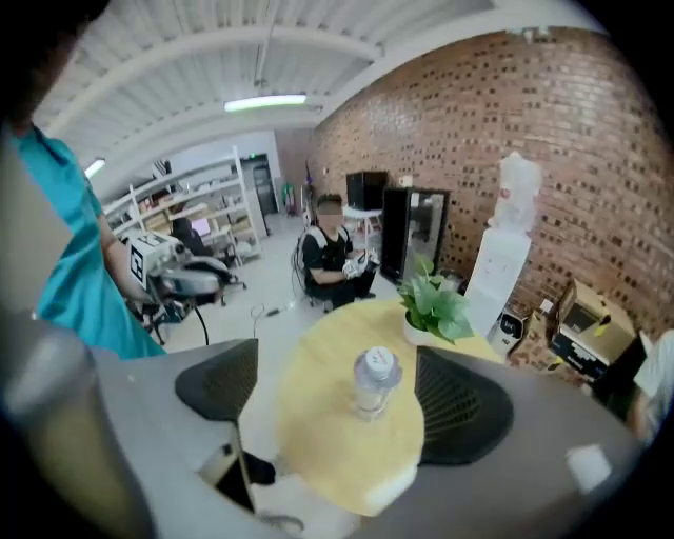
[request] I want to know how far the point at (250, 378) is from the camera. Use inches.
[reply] 2.5 inches.
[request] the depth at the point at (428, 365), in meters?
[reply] 0.064 meters.
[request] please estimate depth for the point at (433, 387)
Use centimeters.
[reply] 5.6 centimeters.
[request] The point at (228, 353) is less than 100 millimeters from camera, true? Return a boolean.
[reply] True
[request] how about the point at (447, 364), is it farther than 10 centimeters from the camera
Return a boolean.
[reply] False
